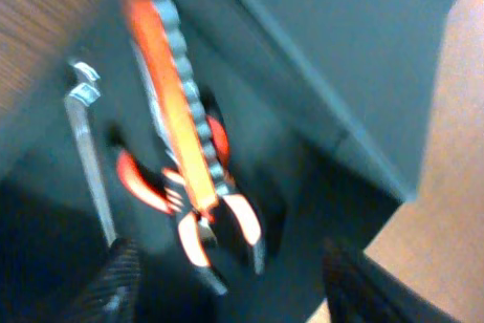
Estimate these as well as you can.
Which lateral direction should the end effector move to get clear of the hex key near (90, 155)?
right
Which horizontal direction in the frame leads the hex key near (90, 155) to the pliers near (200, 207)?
right
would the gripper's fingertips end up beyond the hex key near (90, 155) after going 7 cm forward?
no
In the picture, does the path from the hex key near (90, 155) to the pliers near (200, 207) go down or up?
down
